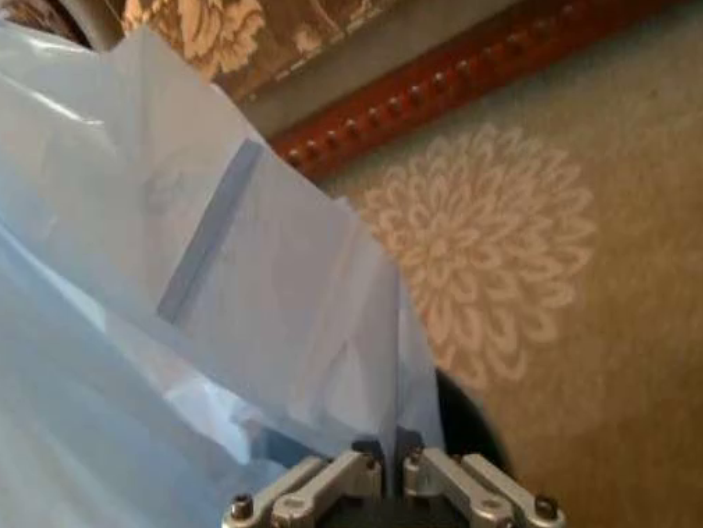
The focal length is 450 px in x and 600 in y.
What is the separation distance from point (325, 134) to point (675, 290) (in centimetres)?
54.7

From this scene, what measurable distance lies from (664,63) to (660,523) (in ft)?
1.745

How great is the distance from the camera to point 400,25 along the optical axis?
0.700 m

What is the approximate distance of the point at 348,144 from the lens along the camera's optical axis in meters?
0.816

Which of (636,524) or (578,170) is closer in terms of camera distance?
(636,524)

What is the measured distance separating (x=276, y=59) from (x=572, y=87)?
48.5 cm

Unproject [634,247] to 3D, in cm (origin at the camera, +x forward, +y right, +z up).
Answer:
(56.2, 35.2, 1.5)

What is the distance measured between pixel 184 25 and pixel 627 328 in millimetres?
655

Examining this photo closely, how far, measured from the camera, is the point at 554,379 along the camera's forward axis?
0.524 meters

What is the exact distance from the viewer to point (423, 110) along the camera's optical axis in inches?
30.25

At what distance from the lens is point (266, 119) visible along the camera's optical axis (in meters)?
0.812

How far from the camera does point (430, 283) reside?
69.5cm

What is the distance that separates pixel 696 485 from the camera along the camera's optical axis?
0.405 metres

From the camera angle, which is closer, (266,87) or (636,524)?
(636,524)

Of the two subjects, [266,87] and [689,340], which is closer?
[689,340]

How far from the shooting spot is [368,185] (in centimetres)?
90.3

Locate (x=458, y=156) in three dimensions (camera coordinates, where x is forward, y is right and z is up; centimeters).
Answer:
(81.4, 19.0, 14.2)
